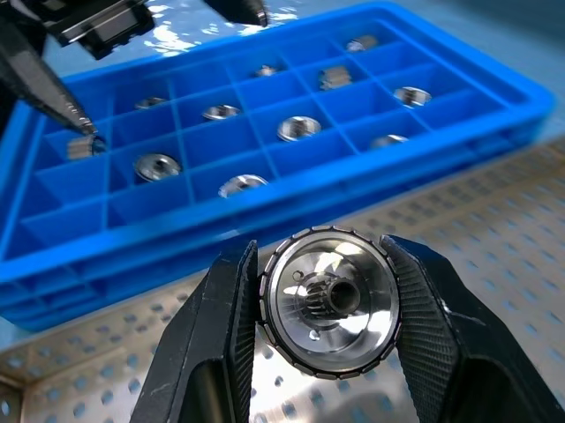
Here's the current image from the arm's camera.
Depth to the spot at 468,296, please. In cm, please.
about 7cm
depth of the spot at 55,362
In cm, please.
about 18cm
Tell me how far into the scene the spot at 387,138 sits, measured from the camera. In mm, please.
about 241mm
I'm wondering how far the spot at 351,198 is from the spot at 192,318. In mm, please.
about 152mm
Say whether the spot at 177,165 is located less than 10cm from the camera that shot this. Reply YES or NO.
NO
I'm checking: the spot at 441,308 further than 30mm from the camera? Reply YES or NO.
YES
